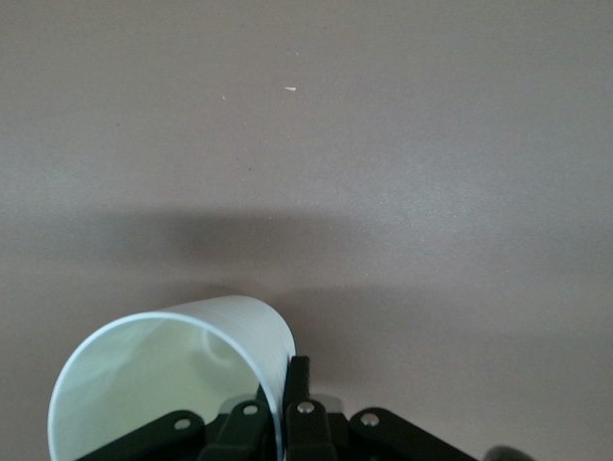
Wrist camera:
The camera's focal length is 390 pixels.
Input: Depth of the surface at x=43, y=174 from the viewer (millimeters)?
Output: 232 mm.
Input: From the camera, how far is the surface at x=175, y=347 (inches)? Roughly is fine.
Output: 7 in.
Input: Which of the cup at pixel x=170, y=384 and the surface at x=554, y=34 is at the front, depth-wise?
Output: The cup at pixel x=170, y=384.
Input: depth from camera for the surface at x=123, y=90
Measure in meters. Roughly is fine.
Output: 0.23 m.
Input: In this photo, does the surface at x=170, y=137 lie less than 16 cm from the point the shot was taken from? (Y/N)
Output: N.
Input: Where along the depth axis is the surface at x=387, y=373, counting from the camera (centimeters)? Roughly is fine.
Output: 22 cm.
